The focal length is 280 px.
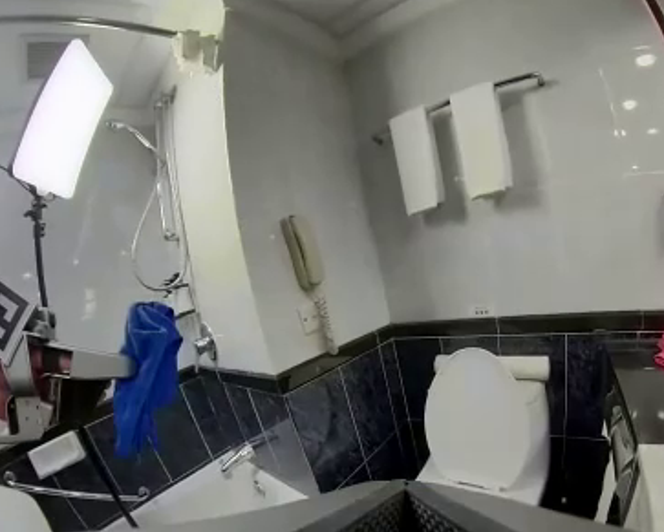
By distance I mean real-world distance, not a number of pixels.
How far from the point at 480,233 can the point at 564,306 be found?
14.37 inches

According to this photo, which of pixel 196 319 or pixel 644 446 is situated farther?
pixel 196 319

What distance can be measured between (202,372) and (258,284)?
765mm

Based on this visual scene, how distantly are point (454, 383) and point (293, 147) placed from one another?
3.023 ft

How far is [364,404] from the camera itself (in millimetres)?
937

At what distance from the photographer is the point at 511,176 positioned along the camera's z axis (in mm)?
708

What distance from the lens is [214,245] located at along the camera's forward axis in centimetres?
89.1

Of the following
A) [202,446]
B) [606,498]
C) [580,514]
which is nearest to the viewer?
[606,498]

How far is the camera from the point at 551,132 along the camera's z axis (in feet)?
2.16

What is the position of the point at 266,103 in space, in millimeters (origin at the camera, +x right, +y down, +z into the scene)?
(-225, -523, 896)

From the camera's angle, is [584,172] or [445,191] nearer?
[584,172]

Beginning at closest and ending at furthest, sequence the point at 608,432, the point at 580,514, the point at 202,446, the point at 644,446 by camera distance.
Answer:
the point at 644,446 < the point at 608,432 < the point at 580,514 < the point at 202,446

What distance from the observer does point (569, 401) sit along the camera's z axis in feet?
2.00

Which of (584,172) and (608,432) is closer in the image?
(608,432)

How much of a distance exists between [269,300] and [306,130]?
613mm

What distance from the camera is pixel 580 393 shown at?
0.58 meters

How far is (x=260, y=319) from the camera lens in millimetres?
753

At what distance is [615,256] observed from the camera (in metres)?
0.54

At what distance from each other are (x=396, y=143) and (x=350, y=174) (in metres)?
0.23

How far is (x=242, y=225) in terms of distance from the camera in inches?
30.58

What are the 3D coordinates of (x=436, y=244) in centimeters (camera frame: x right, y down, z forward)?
(36.7, -9.0, 96.0)

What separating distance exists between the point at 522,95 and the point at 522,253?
51.0cm

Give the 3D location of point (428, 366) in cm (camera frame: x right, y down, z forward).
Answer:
(38.5, 40.2, 101.3)
